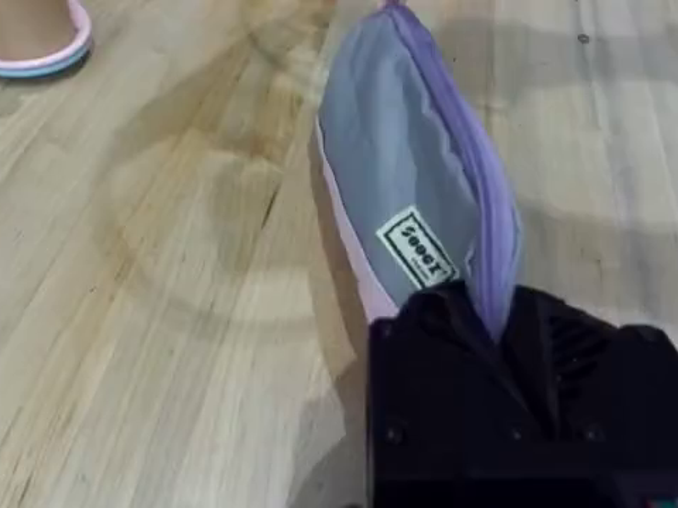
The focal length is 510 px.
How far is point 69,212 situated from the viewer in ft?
0.913

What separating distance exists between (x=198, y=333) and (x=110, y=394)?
0.046 metres

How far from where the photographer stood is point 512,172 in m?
0.358

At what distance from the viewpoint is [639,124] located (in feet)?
1.365

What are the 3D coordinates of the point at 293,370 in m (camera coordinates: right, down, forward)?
(-0.022, 0.057, 0.253)

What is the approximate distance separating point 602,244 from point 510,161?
85 millimetres

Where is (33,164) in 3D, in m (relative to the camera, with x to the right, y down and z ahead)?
(-0.168, -0.049, 0.291)

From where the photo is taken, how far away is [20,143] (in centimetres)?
29.7

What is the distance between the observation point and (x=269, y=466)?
0.227 meters

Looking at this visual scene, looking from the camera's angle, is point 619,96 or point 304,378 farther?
point 619,96

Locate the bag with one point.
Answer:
(399, 155)

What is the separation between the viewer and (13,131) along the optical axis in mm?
300

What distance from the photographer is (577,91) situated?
0.425m

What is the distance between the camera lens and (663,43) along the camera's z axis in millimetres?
497

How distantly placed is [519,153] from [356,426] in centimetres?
23.5

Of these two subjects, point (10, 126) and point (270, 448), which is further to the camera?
point (10, 126)

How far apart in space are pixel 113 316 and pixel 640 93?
450 millimetres

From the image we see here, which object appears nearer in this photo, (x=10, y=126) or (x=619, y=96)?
(x=10, y=126)
